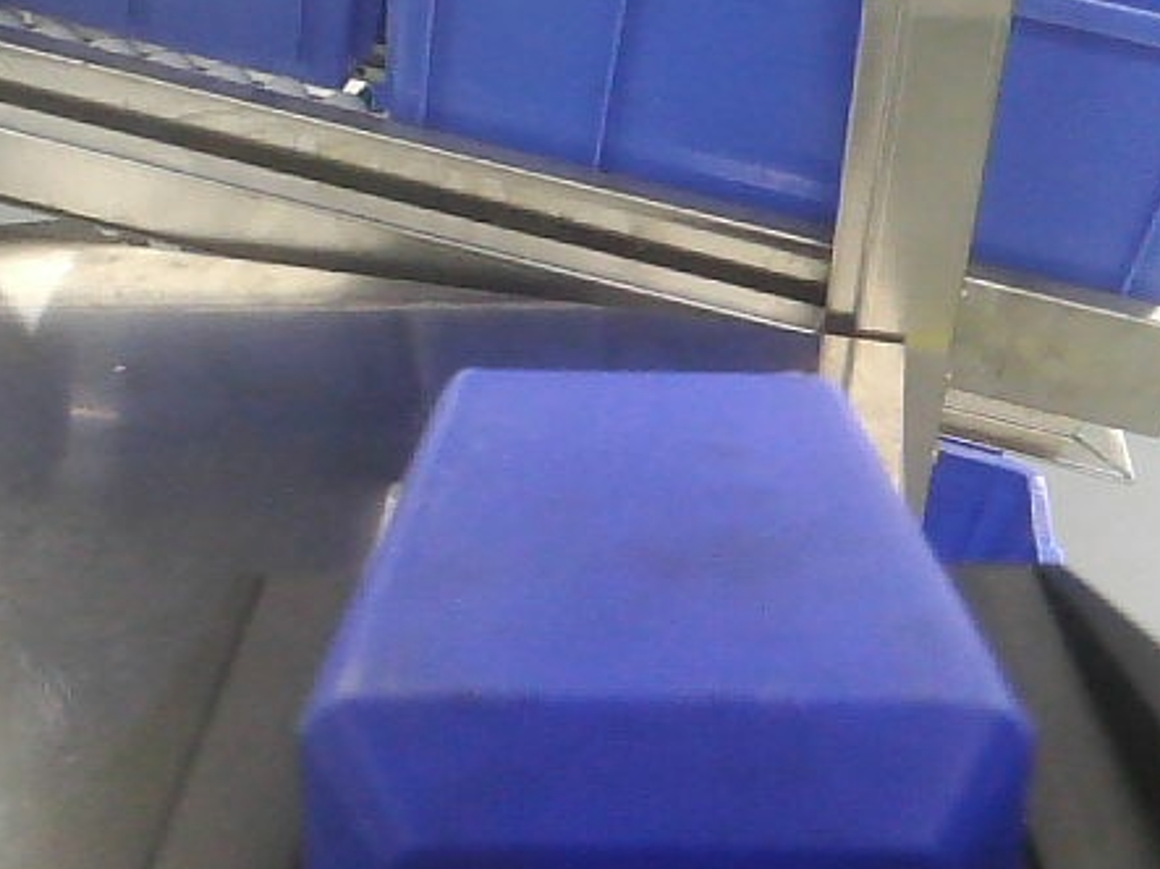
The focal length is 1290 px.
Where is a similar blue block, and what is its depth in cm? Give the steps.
Position in the image: (663, 708)
Opposite edges: (323, 673), (998, 673)
Size in pixels = 998 - 323 = 675 px
Physical size ≈ 4.0 cm
Depth = focal length × physical size / size in pixels = 1290 × 4.0 / 675 = 7.6 cm
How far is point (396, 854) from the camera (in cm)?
7.0
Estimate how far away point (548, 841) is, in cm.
7.1
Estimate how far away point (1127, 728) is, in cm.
8.9
